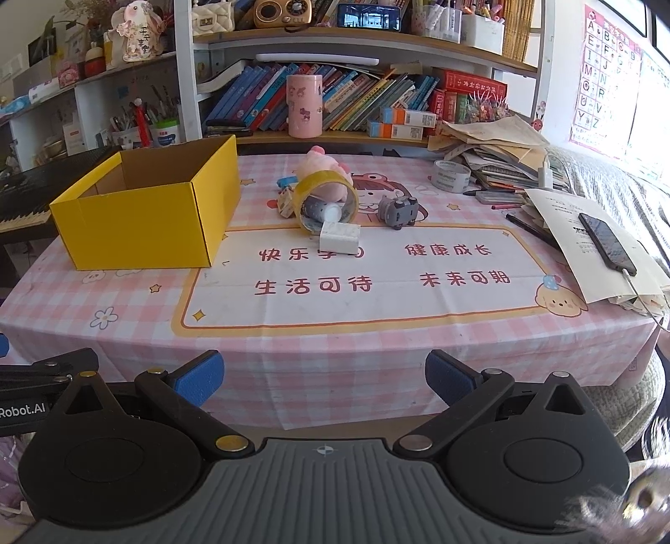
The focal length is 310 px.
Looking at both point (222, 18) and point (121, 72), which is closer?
point (222, 18)

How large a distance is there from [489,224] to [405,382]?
0.332m

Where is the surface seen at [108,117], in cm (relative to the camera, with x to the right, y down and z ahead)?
(-74.1, -55.3, 77.7)

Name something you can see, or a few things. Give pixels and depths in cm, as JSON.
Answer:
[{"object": "bench", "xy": [335, 343], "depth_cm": 29.3}]

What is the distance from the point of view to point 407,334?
0.302 m

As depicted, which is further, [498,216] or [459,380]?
[498,216]

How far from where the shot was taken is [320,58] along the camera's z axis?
0.641 m

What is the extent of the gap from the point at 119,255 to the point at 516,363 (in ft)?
1.716

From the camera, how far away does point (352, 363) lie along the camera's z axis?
0.970 feet

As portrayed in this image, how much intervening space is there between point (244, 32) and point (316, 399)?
754 mm

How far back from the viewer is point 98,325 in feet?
0.962

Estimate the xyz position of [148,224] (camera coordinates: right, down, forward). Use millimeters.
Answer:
(-209, -64, 328)

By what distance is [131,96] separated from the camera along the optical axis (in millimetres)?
814

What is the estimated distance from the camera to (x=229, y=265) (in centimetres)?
38.4

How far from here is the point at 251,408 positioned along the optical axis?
0.347 metres

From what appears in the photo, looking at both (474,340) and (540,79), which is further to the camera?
(540,79)

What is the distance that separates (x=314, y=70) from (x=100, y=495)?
858 mm

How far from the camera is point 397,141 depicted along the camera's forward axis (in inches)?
29.33
